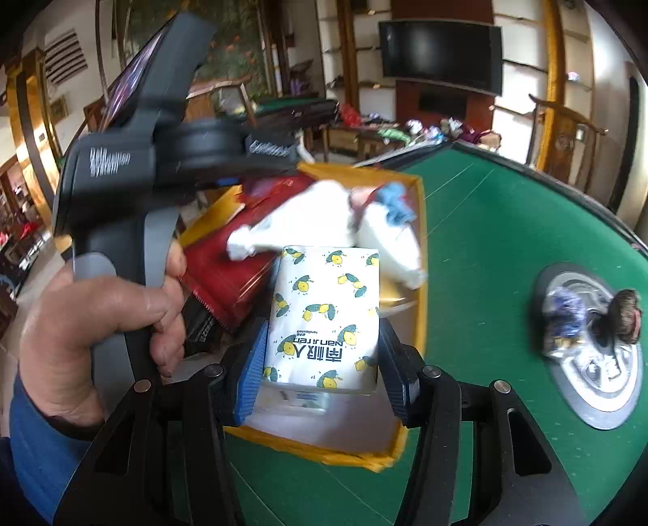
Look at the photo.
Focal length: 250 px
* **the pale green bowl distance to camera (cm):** not found
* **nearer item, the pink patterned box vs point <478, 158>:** not in frame
